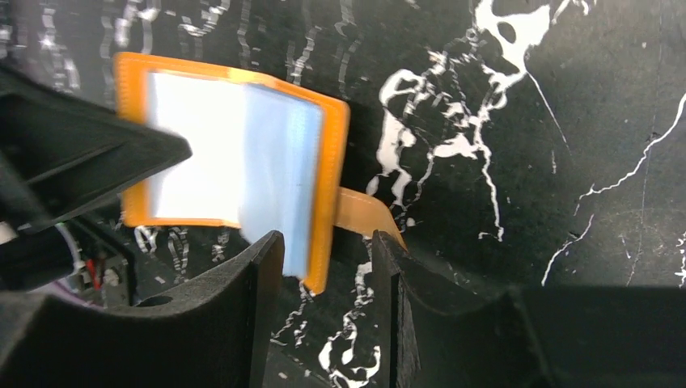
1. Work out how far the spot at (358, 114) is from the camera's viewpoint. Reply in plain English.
Depth: 0.178 m.
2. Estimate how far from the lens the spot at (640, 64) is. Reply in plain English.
It's 0.120 m away.
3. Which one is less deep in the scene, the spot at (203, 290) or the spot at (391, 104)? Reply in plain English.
The spot at (203, 290) is the nearer one.
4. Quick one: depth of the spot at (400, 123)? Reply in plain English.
Looks like 0.169 m.
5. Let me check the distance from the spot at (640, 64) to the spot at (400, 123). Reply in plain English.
~0.090 m
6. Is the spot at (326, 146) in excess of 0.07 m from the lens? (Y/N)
Y
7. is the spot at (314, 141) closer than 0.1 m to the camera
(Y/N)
N
